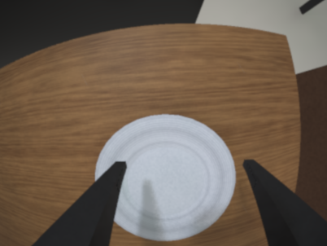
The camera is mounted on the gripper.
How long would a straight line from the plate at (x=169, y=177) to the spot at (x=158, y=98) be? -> 0.08 metres
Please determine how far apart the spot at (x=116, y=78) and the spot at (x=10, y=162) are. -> 0.22 metres
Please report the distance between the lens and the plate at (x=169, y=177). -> 0.16 metres
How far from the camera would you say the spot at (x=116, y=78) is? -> 0.15 metres
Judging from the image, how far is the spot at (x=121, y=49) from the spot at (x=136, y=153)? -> 0.11 metres
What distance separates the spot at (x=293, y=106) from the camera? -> 0.16 metres
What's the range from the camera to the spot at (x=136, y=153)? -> 0.15 metres
